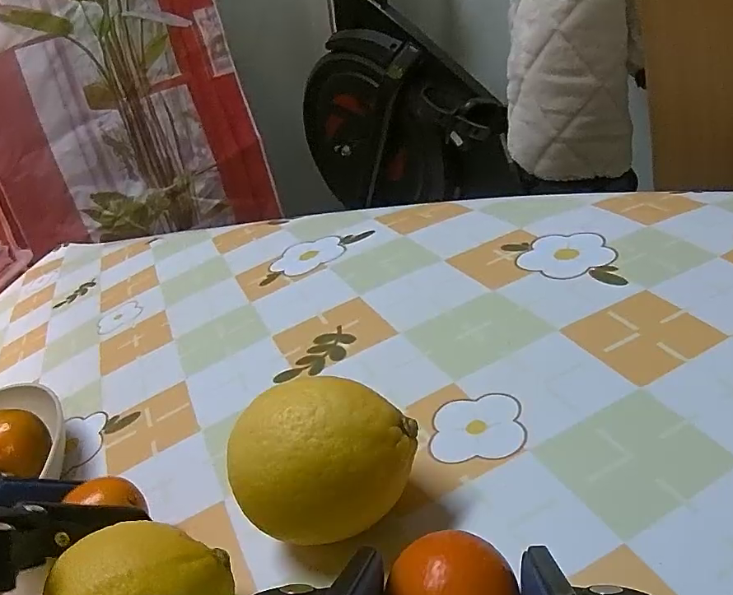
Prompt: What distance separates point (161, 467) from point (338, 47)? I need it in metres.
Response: about 1.183 meters

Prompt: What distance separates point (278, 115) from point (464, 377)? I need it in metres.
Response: about 1.453 meters

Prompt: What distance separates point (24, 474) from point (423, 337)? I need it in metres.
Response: about 0.216 meters

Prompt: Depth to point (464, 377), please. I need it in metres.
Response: about 0.266 meters

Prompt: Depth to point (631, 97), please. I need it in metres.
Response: about 0.725 meters

